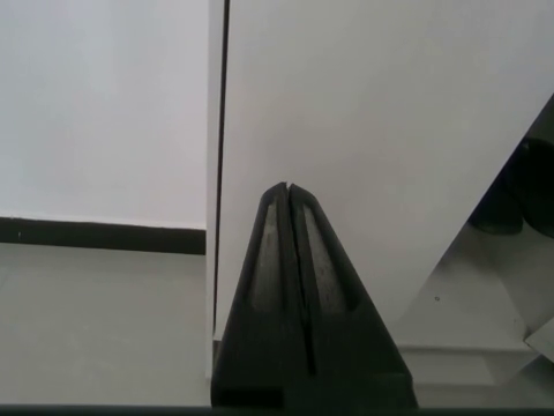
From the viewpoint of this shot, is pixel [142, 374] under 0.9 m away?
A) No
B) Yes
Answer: B)
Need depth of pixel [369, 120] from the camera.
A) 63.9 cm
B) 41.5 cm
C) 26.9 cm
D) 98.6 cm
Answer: C)
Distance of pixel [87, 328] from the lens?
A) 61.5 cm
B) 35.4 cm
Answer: A)
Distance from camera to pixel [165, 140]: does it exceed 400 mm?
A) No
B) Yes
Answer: B)
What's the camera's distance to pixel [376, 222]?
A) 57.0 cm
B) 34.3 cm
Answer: B)
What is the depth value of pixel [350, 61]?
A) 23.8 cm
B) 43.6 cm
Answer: A)
